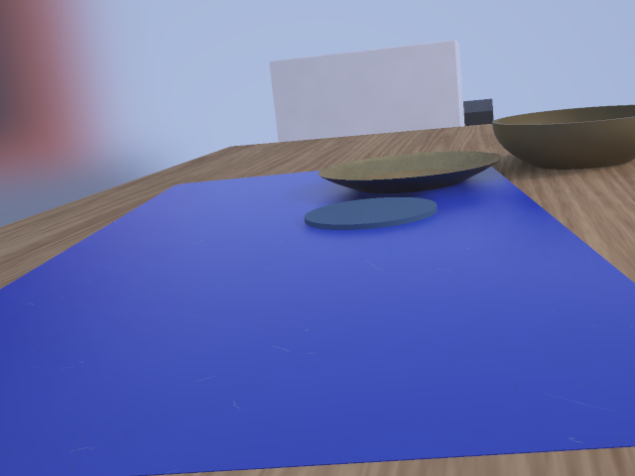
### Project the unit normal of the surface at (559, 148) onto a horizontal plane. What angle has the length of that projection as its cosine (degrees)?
36 degrees

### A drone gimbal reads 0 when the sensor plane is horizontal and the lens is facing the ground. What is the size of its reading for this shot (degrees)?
78 degrees

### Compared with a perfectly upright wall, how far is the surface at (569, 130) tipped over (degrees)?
8 degrees

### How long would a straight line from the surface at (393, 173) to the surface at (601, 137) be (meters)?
0.202m

